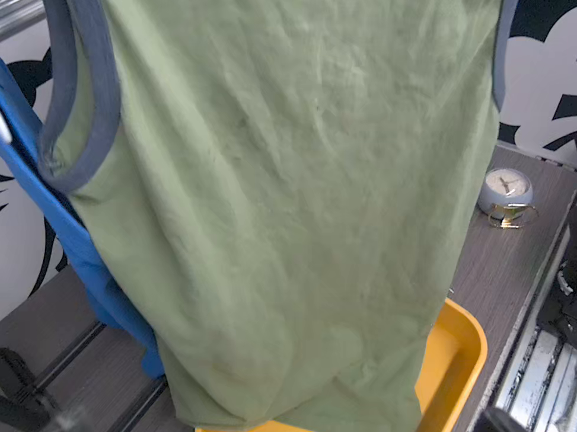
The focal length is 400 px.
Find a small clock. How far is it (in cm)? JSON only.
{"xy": [507, 187], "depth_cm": 69.4}
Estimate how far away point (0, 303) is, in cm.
73.1
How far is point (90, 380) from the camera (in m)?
0.623
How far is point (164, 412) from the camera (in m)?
0.574
